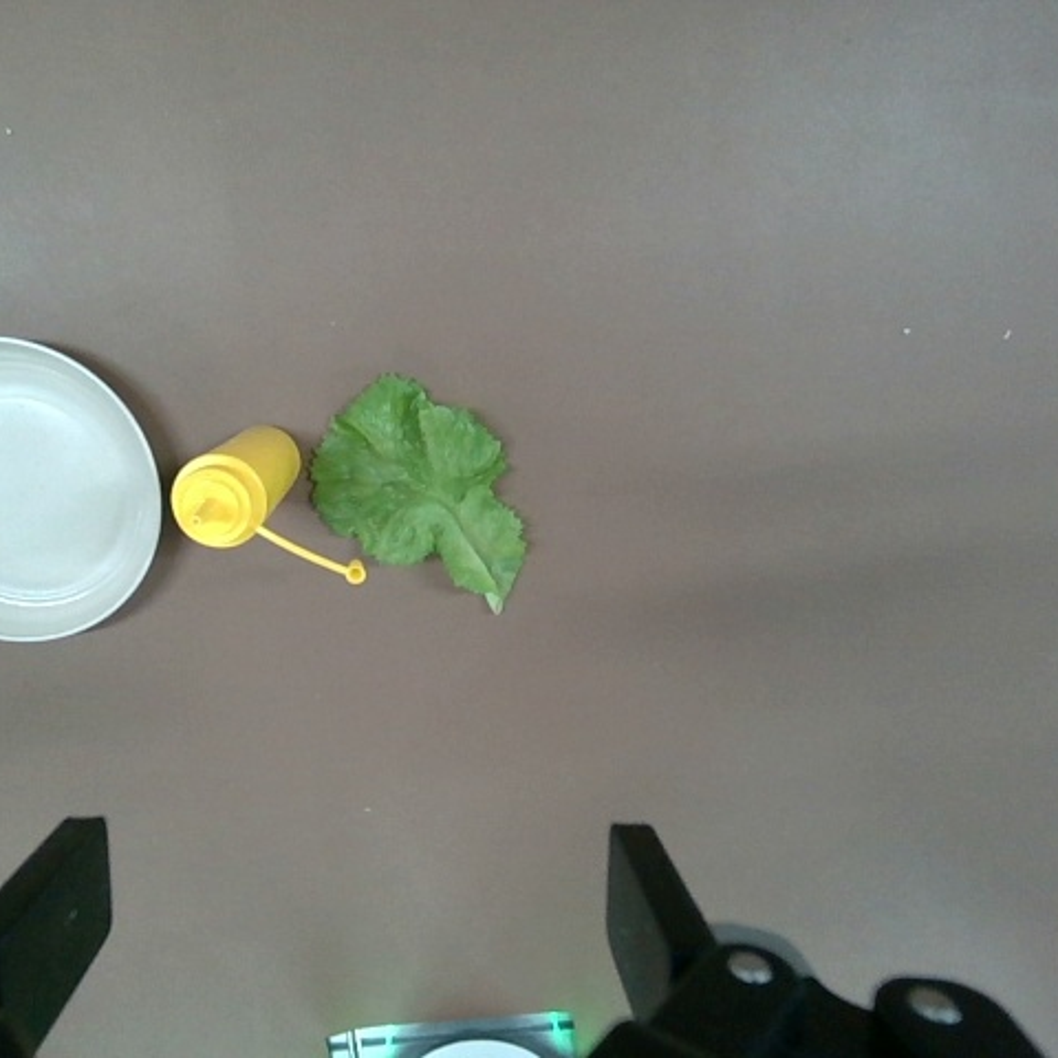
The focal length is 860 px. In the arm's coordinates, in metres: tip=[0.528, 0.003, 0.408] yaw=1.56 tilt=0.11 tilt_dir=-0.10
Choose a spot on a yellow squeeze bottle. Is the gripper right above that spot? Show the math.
Yellow squeeze bottle: at (232, 486)
Going straight down, the gripper lands at: (404, 490)
Offset right in the picture ≈ -0.079 m
Offset up in the picture ≈ 0.026 m
Picture right, in the arm's axes = (cos(yaw), sin(yaw)) = (cos(1.56), sin(1.56)) = (0.011, 1.000)
Picture up, in the arm's axes = (-sin(yaw), cos(yaw)) = (-1.000, 0.011)
Move = offset right * picture right + offset up * picture up = -0.079 * (0.011, 1.000) + 0.026 * (-1.000, 0.011) = (-0.027, -0.079) m
Target = tip + move = (0.528, 0.003) + (-0.027, -0.079) = (0.501, -0.076) m
Length of the move = sqrt((-0.027)^2 + (-0.079)^2) = 0.083 m
Lined up (within 0.02 m)? 0.083 >= 0.02, so no
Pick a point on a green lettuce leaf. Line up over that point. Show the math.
Green lettuce leaf: at (404, 468)
Going straight down, the gripper lands at: (404, 490)
Offset right in the picture ≈ 0.000 m
Offset up in the picture ≈ 0.014 m
Picture right, in the arm's axes = (cos(yaw), sin(yaw)) = (cos(1.56), sin(1.56)) = (0.011, 1.000)
Picture up, in the arm's axes = (-sin(yaw), cos(yaw)) = (-1.000, 0.011)
Move = offset right * picture right + offset up * picture up = 0.000 * (0.011, 1.000) + 0.014 * (-1.000, 0.011) = (-0.014, 0.000) m
Target = tip + move = (0.528, 0.003) + (-0.014, 0.000) = (0.514, 0.003) m
Length of the move = sqrt((-0.014)^2 + 0.000^2) = 0.014 m
Already lined up (within 0.02 m)? 0.014 < 0.02, so yes
